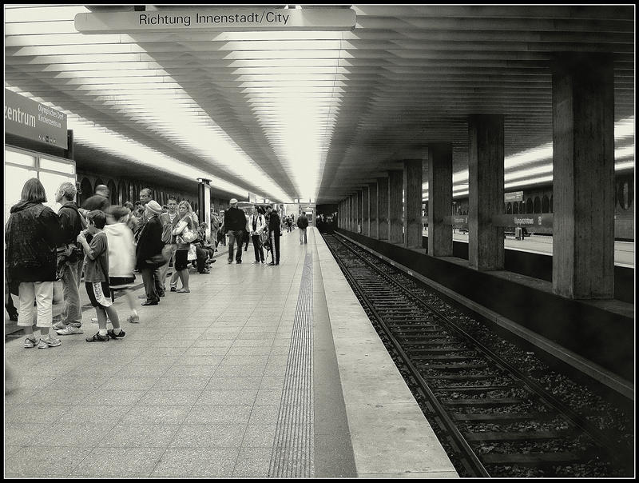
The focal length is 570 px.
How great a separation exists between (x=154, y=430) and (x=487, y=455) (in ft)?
7.84

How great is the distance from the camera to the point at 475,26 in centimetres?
657

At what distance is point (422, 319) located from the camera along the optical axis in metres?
10.3

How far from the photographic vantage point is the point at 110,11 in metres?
5.75

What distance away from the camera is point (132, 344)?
623 cm

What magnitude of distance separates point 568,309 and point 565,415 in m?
3.13

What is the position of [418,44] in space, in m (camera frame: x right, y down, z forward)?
(1.26, -2.52, 7.26)

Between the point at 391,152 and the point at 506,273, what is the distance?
8.05 meters

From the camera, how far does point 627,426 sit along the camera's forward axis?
4930 mm

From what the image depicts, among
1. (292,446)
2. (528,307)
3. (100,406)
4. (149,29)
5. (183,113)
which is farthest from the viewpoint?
(183,113)

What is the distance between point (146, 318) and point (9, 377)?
3.31m

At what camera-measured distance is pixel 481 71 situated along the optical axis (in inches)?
343

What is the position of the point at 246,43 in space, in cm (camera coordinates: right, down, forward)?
(-96, -259, 742)

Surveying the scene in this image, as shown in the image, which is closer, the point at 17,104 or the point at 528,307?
the point at 17,104

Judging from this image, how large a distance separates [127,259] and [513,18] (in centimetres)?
524

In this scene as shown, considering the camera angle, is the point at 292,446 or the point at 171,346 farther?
the point at 171,346

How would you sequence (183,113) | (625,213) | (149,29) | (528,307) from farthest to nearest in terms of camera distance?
(625,213), (183,113), (528,307), (149,29)

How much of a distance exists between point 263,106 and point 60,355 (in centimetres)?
689

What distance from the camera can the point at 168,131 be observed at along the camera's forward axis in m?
14.1

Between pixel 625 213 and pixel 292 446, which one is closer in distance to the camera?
pixel 292 446

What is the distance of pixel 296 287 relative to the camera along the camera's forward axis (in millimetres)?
11672

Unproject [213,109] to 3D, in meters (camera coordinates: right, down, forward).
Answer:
(-2.13, -2.66, 11.39)

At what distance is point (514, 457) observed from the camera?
4125 mm
